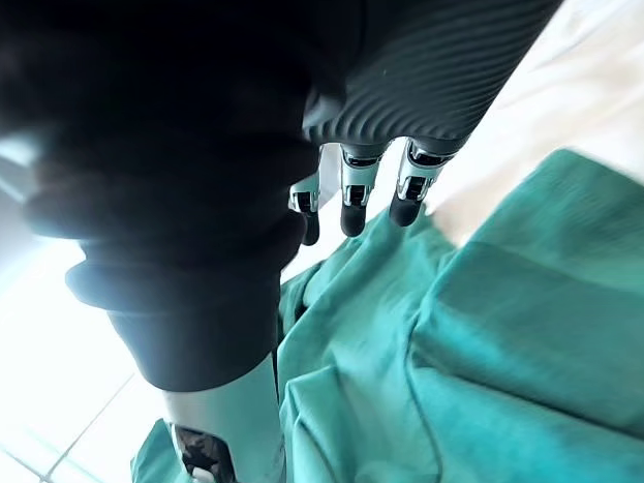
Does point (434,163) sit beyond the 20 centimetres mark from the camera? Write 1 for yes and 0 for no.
0
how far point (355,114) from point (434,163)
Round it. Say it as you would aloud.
six centimetres
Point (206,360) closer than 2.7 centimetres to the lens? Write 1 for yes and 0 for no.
0
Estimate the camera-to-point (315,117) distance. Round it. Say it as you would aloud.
seven centimetres
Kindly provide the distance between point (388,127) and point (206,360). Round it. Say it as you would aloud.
seven centimetres
